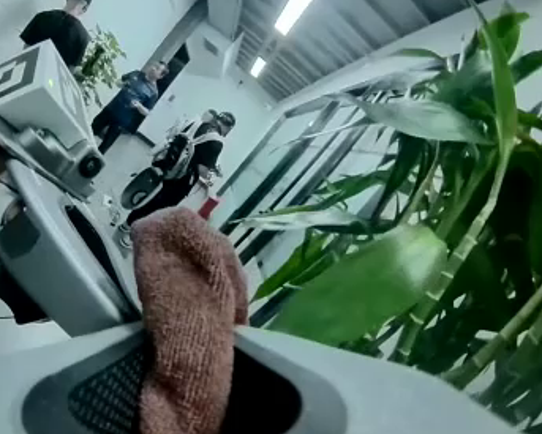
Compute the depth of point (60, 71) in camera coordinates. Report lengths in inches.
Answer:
About 3.7 inches
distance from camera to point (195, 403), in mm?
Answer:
About 72 millimetres
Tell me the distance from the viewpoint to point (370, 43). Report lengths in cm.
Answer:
About 240.8 centimetres
